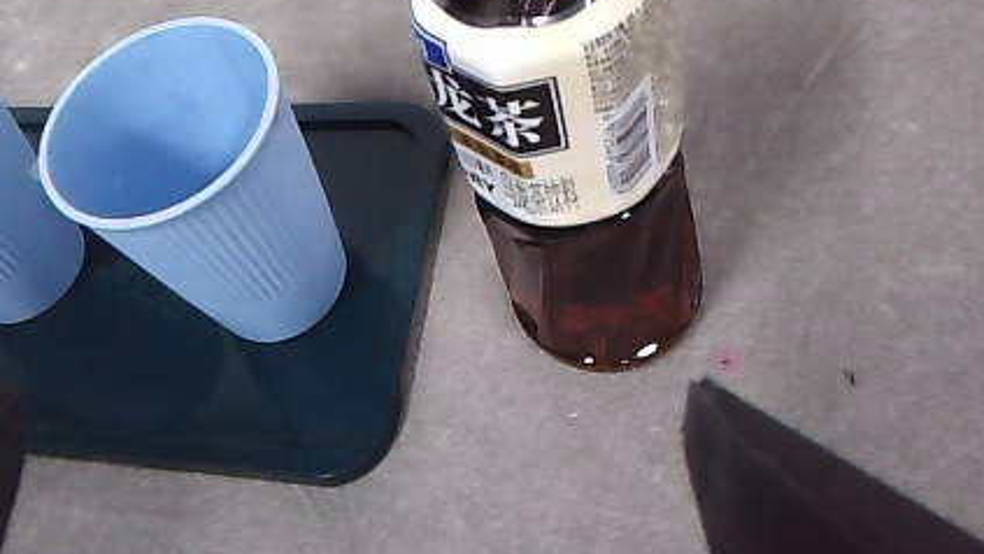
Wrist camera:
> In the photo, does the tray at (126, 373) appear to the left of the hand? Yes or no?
Yes
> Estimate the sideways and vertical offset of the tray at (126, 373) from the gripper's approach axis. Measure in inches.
Left by 3.5 inches / down by 5.9 inches
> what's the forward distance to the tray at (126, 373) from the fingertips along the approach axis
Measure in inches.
Around 9.7 inches
